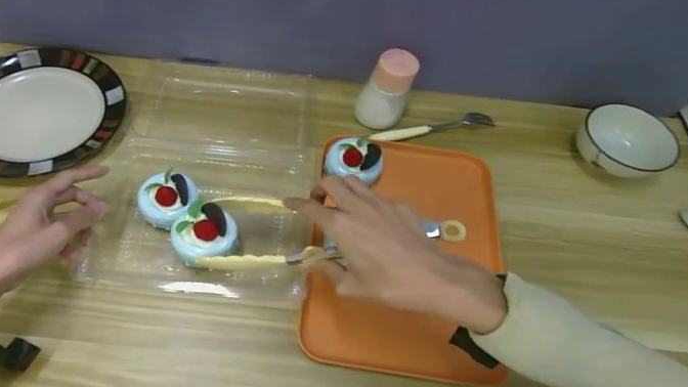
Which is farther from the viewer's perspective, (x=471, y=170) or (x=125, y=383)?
(x=471, y=170)

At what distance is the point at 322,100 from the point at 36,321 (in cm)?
45.0

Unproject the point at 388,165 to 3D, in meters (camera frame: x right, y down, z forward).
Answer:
(0.054, -0.040, 0.610)

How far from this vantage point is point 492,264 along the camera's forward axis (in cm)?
58.0

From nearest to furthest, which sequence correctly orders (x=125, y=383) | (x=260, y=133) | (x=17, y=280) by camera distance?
(x=17, y=280) < (x=125, y=383) < (x=260, y=133)

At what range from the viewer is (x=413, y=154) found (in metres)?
0.63

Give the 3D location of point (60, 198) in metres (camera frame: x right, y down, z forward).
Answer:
(-0.282, 0.006, 0.442)

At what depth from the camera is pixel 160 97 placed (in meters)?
0.60

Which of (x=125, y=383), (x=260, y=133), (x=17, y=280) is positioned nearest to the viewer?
(x=17, y=280)

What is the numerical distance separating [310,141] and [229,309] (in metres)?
0.26

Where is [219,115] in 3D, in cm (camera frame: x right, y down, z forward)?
(-16.3, -11.4, 60.6)

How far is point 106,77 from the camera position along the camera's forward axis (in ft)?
1.92

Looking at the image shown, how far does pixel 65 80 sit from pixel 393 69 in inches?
16.13

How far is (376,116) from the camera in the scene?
62.7 centimetres

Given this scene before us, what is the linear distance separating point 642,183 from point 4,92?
827 mm

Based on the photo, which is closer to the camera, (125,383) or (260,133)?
(125,383)

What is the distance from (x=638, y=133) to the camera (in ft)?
2.28

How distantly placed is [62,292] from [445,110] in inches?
20.98

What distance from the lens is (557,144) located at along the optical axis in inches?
27.81

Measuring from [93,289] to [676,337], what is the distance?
2.051ft

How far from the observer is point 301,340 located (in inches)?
19.67

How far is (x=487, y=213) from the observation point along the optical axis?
606 millimetres
